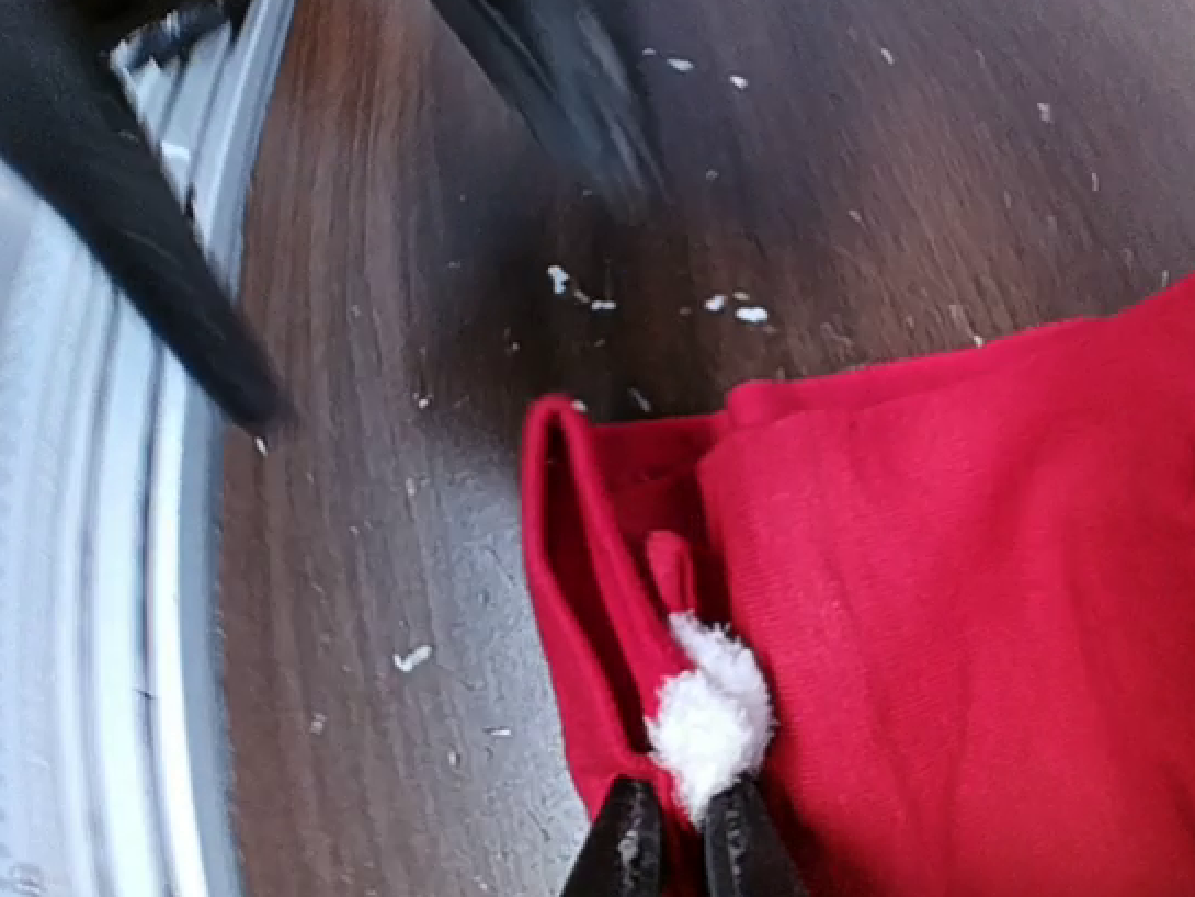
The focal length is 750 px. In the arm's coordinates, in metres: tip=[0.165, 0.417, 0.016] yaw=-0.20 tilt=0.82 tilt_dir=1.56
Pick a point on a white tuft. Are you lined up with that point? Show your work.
White tuft: pixel (711, 707)
Where the gripper would land, going straight down: (684, 804)
Offset right in the picture ≈ 0.006 m
Offset up in the picture ≈ 0.014 m
Picture right, in the arm's axes = (cos(yaw), sin(yaw)) = (cos(-0.20), sin(-0.20)) = (0.980, -0.199)
Picture up, in the arm's axes = (-sin(yaw), cos(yaw)) = (0.199, 0.980)
Move = offset right * picture right + offset up * picture up = 0.006 * (0.980, -0.199) + 0.014 * (0.199, 0.980) = (0.009, 0.013) m
New position = tip + move = (0.165, 0.417) + (0.009, 0.013) = (0.174, 0.430) m
Length of the move = sqrt(0.009^2 + 0.013^2) = 0.016 m
Lined up (within 0.02 m)? 0.016 < 0.02, so yes
